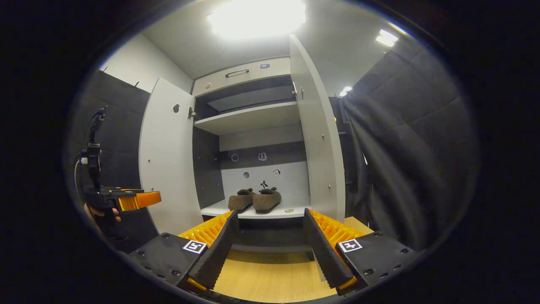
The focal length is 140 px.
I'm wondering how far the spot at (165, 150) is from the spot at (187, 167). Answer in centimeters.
14.1 centimeters
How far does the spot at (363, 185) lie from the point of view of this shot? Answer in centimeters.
95.8 centimeters
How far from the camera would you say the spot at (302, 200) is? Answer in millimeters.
594 millimeters
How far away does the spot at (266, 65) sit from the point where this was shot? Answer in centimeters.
49.6 centimeters
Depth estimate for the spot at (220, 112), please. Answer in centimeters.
77.3 centimeters
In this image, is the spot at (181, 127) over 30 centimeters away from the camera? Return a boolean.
True
